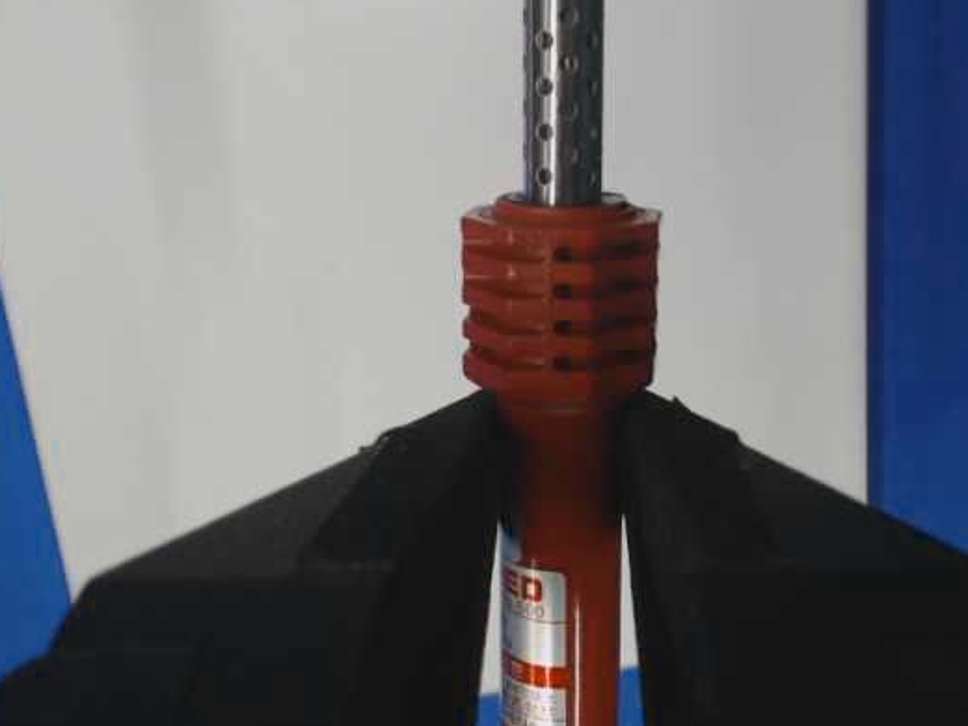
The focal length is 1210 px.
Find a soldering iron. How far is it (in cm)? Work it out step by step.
Pixel: (557, 520)
Edges: (466, 340), (654, 340)
Size in pixels = 654 - 466 = 188 px
Actual size ≈ 2.4 cm
Depth = focal length · actual size / size in pixels = 1210 · 2.4 / 188 = 15.4 cm
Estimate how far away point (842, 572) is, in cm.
8.3
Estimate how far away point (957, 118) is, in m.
0.332
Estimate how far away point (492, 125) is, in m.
0.307
